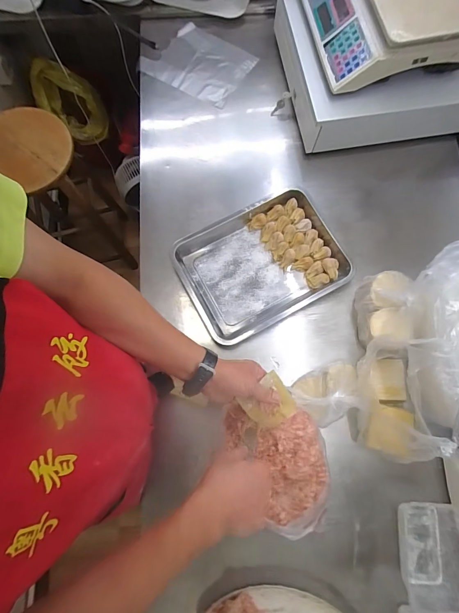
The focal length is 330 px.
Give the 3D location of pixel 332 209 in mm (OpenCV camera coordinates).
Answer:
(244, -228, 774)

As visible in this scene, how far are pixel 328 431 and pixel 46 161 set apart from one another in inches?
38.93

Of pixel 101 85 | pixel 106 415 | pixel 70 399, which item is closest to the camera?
pixel 70 399

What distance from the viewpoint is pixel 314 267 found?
2.360ft

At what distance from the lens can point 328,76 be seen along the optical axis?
695 millimetres

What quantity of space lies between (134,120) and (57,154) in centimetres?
45.7

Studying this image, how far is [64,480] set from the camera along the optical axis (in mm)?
315

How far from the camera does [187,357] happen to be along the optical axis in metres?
0.480

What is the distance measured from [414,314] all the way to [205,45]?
0.856 meters

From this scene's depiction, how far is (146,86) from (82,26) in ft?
0.910

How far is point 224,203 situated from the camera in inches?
31.94

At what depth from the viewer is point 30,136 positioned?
2.989 ft

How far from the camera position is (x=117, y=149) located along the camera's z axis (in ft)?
4.328

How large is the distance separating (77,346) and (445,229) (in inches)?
30.32

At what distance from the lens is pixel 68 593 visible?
30.9 centimetres

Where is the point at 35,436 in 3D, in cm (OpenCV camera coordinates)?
(-17.2, 11.6, 29.2)

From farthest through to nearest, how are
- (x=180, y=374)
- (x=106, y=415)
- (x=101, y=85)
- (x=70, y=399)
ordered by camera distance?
(x=101, y=85), (x=180, y=374), (x=106, y=415), (x=70, y=399)

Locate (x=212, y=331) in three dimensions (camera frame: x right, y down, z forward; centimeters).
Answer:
(-3.6, 5.1, 68.0)

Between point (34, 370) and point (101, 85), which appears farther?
point (101, 85)

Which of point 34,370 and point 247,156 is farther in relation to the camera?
point 247,156

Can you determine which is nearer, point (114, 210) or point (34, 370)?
point (34, 370)

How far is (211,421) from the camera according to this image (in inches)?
25.89

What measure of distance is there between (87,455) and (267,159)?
791 mm
